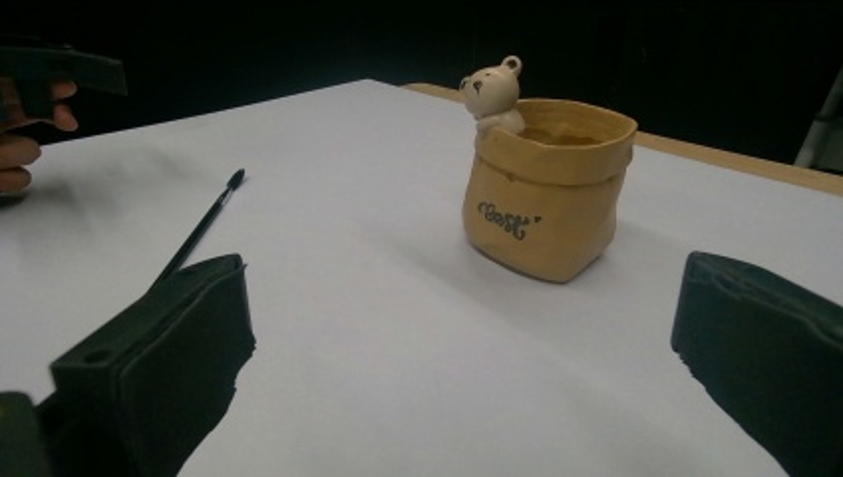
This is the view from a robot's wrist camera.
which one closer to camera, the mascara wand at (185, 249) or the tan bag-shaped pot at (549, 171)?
The tan bag-shaped pot
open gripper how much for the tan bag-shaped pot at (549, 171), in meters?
Around 0.074 meters
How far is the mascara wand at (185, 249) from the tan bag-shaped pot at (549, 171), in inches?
Around 8.7 inches
